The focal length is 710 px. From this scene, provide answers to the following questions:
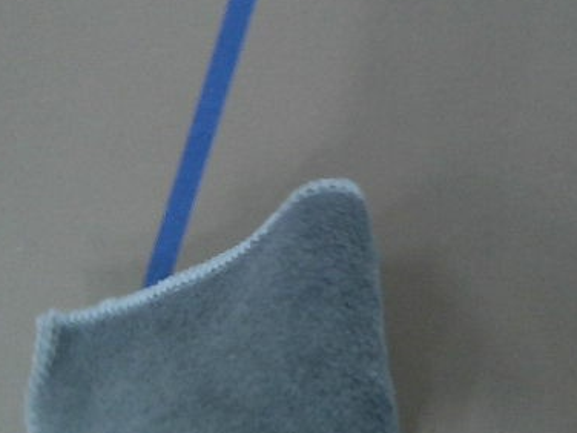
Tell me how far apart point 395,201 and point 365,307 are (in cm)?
5.1

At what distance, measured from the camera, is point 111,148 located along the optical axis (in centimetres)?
25.9

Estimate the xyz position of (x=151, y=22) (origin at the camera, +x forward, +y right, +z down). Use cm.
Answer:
(25.4, -4.8, -6.8)

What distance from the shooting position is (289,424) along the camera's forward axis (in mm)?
163

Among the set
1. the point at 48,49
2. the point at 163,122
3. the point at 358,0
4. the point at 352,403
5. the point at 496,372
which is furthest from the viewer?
the point at 48,49

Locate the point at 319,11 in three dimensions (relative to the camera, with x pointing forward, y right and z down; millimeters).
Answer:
(229, 10, -65)

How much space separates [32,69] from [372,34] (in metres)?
0.133

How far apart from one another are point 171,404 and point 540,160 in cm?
12.2

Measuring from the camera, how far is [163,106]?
0.823ft

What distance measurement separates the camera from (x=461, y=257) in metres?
0.207

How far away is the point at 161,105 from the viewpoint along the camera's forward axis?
251 millimetres

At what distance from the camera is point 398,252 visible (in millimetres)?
215

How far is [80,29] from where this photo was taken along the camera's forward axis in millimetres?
267

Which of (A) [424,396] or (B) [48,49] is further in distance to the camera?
(B) [48,49]

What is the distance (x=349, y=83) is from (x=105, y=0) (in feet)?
0.330

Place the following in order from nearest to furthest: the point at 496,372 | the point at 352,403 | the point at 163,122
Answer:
the point at 352,403, the point at 496,372, the point at 163,122

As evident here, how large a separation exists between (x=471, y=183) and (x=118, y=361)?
0.380ft

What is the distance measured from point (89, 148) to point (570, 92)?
0.539ft

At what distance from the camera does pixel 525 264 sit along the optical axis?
0.200m

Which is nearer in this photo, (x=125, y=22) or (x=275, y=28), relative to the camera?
(x=275, y=28)

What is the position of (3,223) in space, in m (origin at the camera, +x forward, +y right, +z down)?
(0.277, -0.110, 0.003)

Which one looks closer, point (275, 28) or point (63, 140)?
point (275, 28)

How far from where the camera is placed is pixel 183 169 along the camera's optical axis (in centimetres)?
24.6
